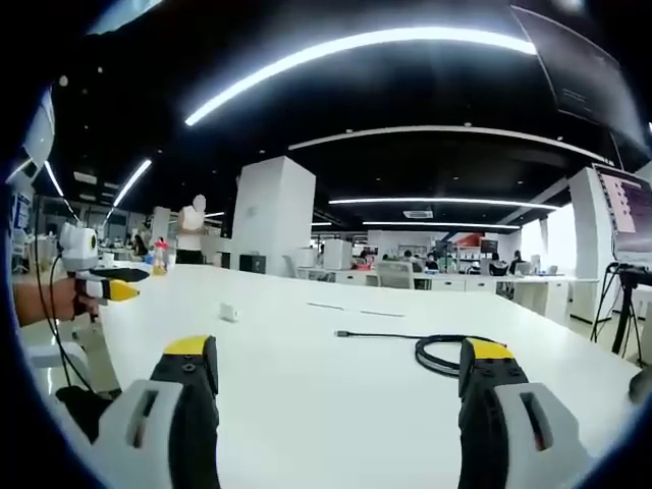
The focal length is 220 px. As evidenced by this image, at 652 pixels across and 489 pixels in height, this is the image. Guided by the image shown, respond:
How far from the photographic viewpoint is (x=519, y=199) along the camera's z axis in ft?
12.723

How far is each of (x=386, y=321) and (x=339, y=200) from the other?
5.228m

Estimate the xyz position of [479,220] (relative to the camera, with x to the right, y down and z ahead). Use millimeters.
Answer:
(4170, -832, 5321)

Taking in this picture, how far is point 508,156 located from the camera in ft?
8.484

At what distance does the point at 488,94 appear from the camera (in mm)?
1557

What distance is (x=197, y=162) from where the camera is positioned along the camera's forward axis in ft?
11.331

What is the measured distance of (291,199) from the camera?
142.74 inches

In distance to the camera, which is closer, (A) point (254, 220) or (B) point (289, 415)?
(B) point (289, 415)

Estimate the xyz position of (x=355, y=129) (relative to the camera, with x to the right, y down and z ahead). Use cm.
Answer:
(24.7, -172.2, 276.9)

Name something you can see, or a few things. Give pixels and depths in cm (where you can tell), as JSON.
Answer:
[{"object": "cable coil", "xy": [440, 355]}, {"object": "adapter", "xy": [228, 313], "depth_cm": 40.2}]

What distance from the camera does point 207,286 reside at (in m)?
0.754

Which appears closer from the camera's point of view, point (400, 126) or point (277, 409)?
point (277, 409)

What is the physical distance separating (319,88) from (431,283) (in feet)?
8.843

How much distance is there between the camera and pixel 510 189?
142.47 inches

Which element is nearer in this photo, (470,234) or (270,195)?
(270,195)

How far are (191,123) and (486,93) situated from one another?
12.542 feet

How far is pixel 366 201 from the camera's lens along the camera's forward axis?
17.645 ft

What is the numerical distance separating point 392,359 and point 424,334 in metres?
0.146
